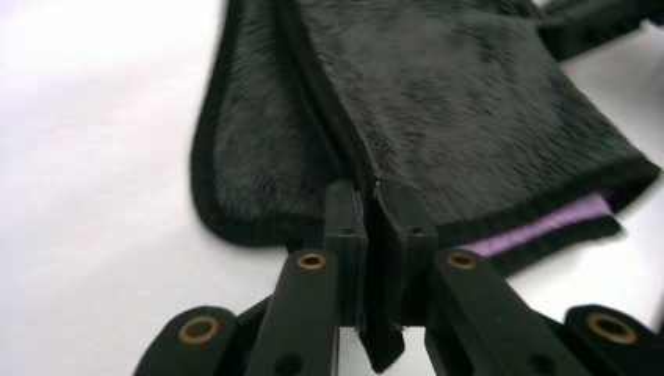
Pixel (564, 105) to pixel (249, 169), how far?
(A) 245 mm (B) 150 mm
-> B
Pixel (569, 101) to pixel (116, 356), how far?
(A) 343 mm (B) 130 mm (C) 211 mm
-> C
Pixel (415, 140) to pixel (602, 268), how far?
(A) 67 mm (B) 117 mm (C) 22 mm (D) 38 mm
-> B
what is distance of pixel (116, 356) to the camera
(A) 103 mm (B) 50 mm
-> A
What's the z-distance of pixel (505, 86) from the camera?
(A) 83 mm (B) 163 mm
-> B
